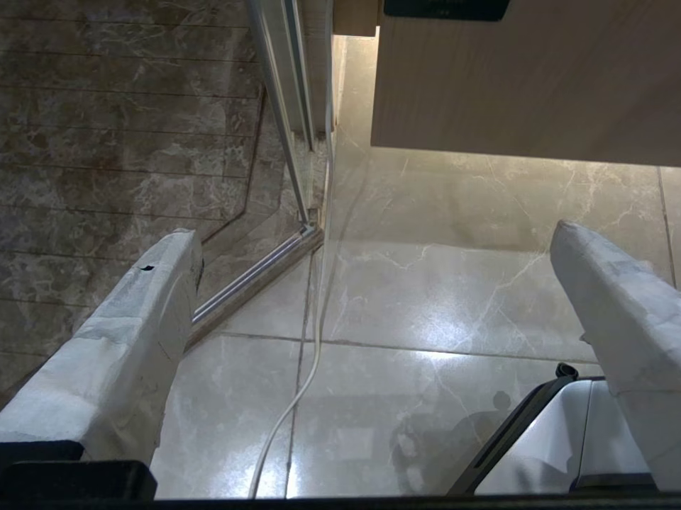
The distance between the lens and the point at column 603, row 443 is 43.5 centimetres.
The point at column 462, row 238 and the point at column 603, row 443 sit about 37.2 centimetres from each other.
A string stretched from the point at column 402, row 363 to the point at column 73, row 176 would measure 60.7 centimetres.
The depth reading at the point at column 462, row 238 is 74.1 centimetres.
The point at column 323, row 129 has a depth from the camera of 73.8 centimetres.
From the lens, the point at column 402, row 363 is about 67.8 centimetres away.
